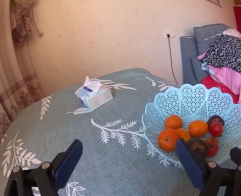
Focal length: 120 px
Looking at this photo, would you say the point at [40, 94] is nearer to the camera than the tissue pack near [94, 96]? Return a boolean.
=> False
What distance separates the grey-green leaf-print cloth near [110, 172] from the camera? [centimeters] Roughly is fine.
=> Roughly 19cm
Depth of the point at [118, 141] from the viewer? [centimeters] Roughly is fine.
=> Roughly 25cm
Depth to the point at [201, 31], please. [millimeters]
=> Roughly 1059mm
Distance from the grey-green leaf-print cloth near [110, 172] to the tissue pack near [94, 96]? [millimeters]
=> Roughly 239mm
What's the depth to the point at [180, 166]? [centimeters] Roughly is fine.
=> Roughly 16cm
